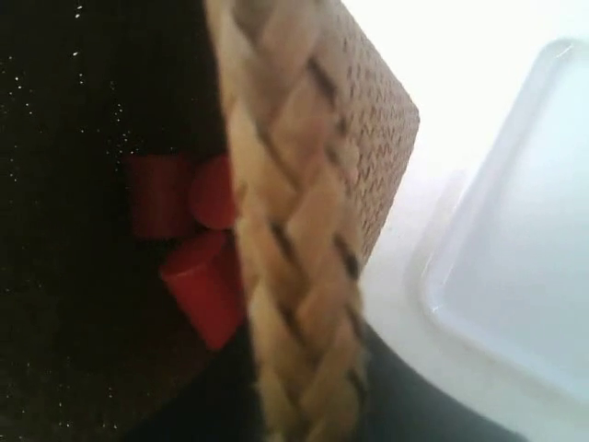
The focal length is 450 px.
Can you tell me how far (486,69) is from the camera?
381mm

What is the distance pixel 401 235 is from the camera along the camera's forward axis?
1.177ft

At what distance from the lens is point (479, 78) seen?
0.380m

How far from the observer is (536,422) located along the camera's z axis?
0.311 m

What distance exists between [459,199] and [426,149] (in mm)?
48

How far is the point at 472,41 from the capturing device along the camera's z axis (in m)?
0.389

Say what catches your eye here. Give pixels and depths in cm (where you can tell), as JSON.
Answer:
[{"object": "tray", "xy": [525, 257], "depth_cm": 33.9}, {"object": "braid", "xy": [285, 230]}]

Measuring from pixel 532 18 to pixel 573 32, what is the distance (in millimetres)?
34

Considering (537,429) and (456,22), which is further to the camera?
(456,22)

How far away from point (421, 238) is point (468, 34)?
0.182 m

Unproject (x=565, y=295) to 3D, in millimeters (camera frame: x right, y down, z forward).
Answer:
(195, 67, 328)

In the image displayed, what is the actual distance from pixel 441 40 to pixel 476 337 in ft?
0.807

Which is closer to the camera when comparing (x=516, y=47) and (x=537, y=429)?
(x=537, y=429)

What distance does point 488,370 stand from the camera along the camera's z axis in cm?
32.4

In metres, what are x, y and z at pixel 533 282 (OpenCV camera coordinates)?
(0.175, 0.058, 0.334)

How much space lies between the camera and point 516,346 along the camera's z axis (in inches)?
12.79

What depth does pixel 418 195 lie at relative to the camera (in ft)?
1.196
